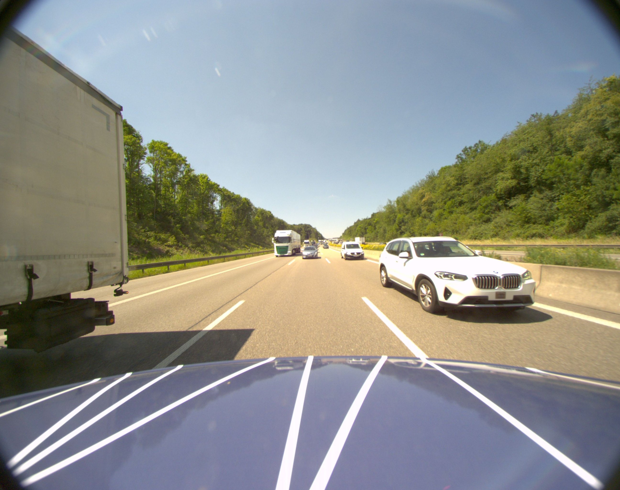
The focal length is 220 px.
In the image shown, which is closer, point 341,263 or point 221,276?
point 221,276

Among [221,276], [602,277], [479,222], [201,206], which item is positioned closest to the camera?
[602,277]

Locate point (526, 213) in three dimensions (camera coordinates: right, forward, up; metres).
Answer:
(35.43, 35.81, 5.54)

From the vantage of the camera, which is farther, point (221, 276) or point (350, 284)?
point (221, 276)

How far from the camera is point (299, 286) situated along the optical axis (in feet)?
29.1

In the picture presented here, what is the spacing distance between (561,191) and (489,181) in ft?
47.1

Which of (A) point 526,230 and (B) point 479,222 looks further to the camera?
(B) point 479,222

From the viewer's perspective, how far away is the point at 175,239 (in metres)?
41.2

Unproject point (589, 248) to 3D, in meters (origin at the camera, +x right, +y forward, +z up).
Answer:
(24.97, 19.52, -0.08)

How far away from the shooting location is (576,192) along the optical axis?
27430 millimetres

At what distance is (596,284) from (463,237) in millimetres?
52359

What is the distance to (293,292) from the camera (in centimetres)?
782

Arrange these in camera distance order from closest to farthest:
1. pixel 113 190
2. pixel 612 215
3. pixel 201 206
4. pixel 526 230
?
1. pixel 113 190
2. pixel 612 215
3. pixel 526 230
4. pixel 201 206

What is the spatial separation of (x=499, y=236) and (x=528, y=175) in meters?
11.6

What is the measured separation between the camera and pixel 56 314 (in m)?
3.12

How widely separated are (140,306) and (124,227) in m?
4.14

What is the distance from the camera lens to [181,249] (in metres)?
43.7

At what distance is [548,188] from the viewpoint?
39.7m

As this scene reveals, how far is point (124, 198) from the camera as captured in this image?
3713 millimetres

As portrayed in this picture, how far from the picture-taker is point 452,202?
59790 millimetres

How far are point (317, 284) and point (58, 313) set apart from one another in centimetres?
720

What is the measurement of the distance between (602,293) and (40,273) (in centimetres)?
936

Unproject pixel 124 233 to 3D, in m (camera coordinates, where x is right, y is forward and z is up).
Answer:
(-3.18, 3.71, 0.23)
